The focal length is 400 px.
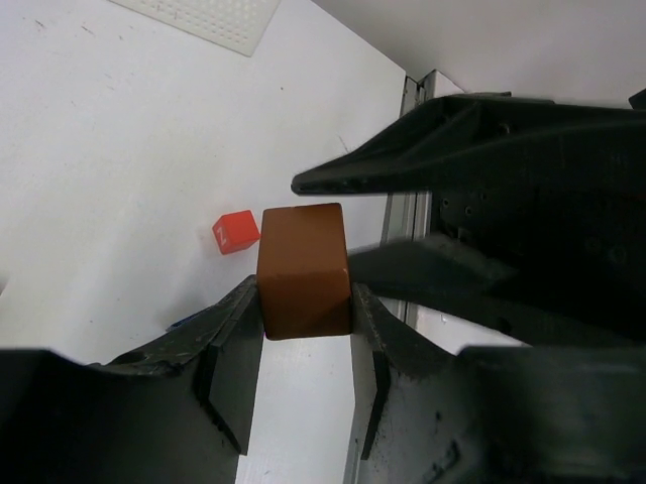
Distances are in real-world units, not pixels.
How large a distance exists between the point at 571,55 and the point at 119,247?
69.4 cm

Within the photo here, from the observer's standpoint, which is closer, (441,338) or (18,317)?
(18,317)

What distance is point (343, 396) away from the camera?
386 mm

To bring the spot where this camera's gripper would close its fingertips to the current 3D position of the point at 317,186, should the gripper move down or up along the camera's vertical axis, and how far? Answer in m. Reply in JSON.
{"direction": "up", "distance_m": 0.039}

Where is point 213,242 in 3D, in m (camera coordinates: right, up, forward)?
(-0.102, 0.003, 0.371)

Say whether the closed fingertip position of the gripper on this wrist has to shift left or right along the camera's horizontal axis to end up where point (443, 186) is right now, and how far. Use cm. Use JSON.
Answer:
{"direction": "right", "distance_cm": 4.7}

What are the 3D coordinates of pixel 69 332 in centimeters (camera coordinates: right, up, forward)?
(-18.6, -6.3, 28.8)

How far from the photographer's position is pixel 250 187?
41.3 cm

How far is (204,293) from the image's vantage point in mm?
350

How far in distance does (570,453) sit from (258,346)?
0.106 m

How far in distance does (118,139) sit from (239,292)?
11.83 inches

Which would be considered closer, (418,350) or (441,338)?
(418,350)

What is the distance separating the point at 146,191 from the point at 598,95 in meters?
0.719

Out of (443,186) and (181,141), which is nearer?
(443,186)

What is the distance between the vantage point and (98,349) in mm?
294

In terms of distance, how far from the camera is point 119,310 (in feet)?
1.018

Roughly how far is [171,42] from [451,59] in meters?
0.459

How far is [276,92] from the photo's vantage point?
477 millimetres

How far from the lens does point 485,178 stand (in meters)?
0.128

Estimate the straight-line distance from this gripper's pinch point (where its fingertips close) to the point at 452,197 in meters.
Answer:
0.087

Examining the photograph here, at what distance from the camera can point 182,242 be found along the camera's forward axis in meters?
0.355

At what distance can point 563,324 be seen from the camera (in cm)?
13.6

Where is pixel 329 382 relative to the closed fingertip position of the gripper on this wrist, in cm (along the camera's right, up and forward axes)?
(1.2, -11.6, 23.4)

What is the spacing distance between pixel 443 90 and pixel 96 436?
726 millimetres

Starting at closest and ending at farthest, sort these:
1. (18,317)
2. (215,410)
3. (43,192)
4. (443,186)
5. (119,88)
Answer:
1. (215,410)
2. (443,186)
3. (18,317)
4. (43,192)
5. (119,88)

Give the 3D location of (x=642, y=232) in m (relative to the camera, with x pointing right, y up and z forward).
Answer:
(0.100, 0.004, 0.123)

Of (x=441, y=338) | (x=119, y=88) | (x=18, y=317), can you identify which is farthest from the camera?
(x=441, y=338)
